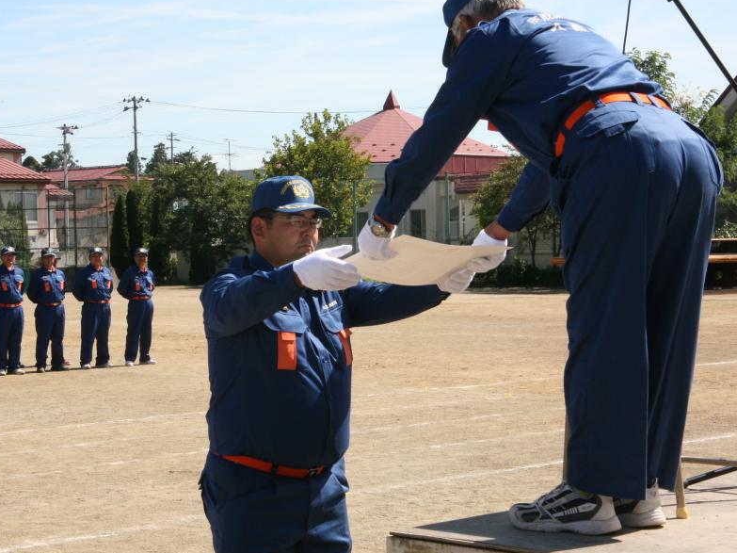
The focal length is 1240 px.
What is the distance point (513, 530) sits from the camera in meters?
3.90

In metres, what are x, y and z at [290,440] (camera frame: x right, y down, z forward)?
(-0.27, 0.56, 4.24)

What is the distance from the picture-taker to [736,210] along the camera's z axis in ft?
144

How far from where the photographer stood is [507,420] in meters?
13.6

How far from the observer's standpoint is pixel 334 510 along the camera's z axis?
4.37 m

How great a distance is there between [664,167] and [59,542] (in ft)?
19.9

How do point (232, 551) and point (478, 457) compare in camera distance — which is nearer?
point (232, 551)

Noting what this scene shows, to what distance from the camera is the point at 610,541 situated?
12.1 ft

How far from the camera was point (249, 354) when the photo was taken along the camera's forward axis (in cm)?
433

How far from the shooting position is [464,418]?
13.9m

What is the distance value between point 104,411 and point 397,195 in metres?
12.6

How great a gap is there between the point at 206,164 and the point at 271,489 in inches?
2381

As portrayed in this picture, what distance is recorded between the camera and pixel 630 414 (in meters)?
3.61

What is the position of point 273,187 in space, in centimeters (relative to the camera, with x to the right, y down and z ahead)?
(-34, -32, 448)

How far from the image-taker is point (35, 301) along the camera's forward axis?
2218cm

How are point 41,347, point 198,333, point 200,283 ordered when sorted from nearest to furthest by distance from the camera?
point 41,347, point 198,333, point 200,283

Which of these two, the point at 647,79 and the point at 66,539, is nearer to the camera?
the point at 647,79

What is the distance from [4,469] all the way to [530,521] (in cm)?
853

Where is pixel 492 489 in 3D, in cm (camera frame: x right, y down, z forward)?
(95, 163, 957)

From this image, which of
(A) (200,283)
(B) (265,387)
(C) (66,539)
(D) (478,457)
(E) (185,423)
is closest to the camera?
(B) (265,387)

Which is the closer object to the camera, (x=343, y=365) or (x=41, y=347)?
(x=343, y=365)

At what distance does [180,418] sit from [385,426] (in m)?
2.69

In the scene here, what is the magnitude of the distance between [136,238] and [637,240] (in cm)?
5968
